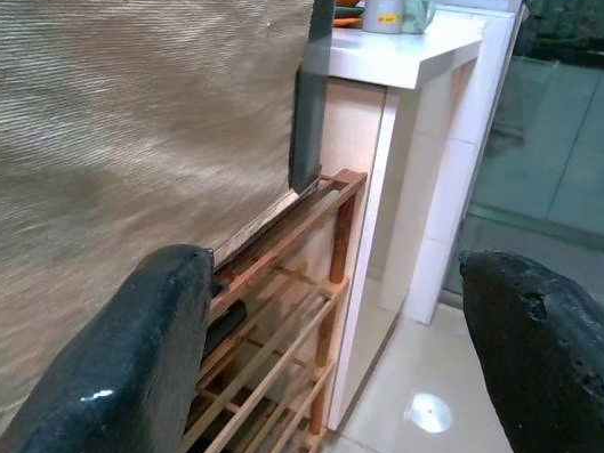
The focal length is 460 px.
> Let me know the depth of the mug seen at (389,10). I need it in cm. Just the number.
84.1
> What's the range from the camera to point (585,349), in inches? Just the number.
2.5
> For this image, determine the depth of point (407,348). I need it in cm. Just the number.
115.6
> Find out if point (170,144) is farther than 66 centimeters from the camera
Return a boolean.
False
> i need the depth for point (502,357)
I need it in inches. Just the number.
3.2
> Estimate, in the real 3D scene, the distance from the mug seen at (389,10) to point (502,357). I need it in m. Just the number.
0.877
